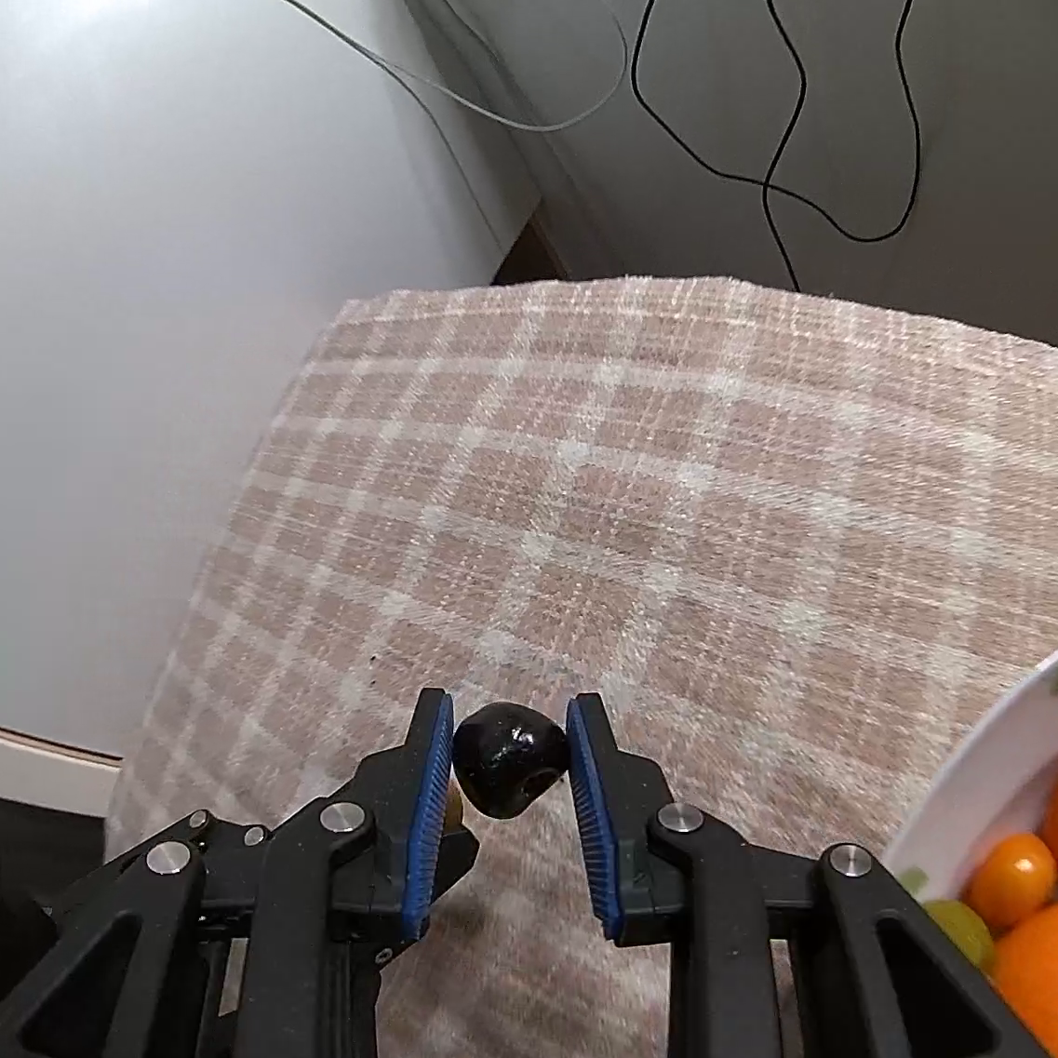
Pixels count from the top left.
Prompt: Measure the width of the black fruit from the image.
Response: I'd estimate 2.6 centimeters.

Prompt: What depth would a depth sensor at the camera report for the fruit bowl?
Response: Around 9.3 centimeters.

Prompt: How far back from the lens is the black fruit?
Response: About 11.9 centimeters.

